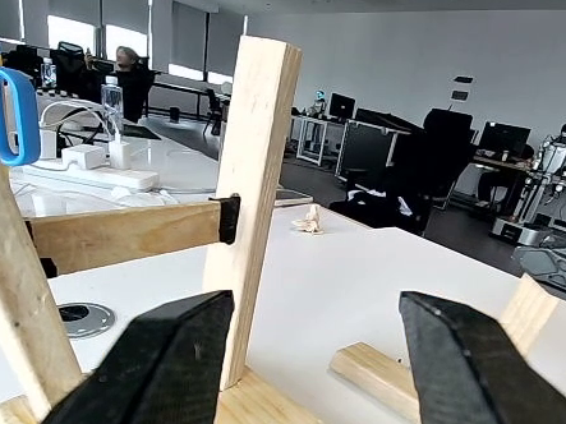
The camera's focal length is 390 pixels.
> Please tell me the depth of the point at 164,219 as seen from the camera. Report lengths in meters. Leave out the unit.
0.205
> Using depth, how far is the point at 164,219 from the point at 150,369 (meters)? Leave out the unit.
0.153
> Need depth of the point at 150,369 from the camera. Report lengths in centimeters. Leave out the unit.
5.9
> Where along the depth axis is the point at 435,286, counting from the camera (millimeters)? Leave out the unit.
523
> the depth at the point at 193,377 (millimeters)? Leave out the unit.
71
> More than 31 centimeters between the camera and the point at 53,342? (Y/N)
N
